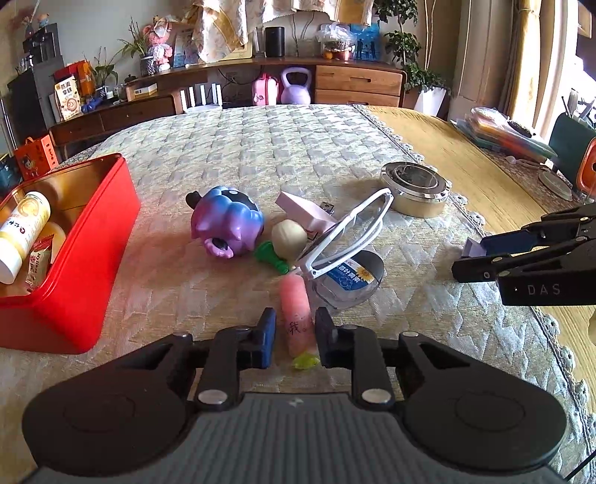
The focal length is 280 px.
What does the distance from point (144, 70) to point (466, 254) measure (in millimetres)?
1976

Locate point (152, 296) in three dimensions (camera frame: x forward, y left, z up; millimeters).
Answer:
(181, 103, -35)

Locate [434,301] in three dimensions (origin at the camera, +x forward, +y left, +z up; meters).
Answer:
(0.179, -0.099, -0.038)

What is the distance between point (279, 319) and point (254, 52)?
184.4cm

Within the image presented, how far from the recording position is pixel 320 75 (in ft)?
4.312

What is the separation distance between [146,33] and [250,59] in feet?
2.575

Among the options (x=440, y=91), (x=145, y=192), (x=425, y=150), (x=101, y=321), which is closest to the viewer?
(x=101, y=321)

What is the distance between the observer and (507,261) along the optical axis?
13.3cm

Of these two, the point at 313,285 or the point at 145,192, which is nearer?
the point at 313,285

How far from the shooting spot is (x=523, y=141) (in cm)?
38.0

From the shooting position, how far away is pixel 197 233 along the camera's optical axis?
0.182 metres

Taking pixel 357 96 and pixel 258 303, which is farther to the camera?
pixel 357 96

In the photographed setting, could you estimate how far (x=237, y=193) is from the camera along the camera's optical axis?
19.4 cm

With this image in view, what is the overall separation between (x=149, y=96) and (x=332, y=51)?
3.725ft

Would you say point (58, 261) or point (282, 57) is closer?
point (58, 261)

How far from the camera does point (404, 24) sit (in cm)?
118.0

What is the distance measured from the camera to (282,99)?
1458 millimetres

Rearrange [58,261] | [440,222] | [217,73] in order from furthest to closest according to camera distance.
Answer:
[217,73]
[440,222]
[58,261]

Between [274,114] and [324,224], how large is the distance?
1.170ft

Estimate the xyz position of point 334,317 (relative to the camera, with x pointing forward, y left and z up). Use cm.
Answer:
(17.2, -2.5, -4.3)

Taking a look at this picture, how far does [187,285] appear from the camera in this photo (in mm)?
189

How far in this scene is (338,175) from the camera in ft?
0.994

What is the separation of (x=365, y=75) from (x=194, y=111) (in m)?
1.044
